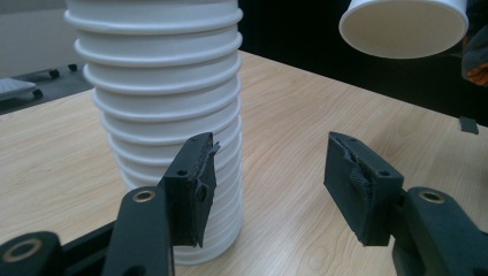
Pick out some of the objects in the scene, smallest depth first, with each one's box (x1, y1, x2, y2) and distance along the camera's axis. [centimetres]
1. white paper cup: [64, 0, 243, 34]; 10.2 cm
2. white paper cup: [75, 24, 242, 67]; 11.0 cm
3. stack of white cups: [64, 0, 243, 264]; 11.3 cm
4. white paper cup: [84, 52, 242, 94]; 12.0 cm
5. white paper cup: [340, 0, 468, 59]; 20.7 cm

